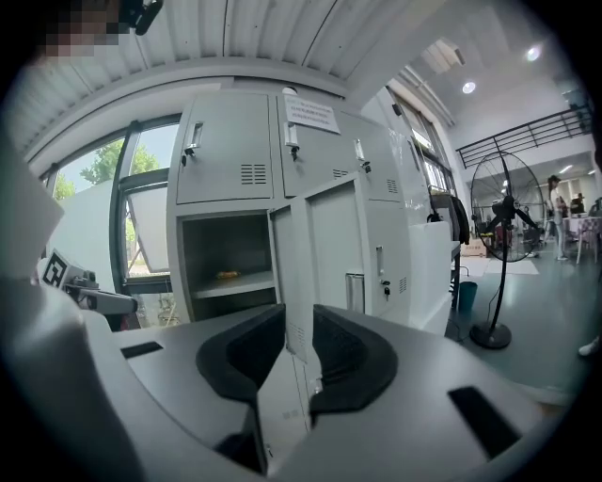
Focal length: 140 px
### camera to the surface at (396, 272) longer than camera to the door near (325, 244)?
Yes

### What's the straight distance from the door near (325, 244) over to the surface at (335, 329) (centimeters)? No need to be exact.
Approx. 18 centimeters

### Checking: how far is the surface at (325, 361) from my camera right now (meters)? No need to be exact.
Approx. 0.08 meters

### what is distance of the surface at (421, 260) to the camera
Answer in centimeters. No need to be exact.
Approx. 57 centimeters

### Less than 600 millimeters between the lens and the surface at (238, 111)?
Yes

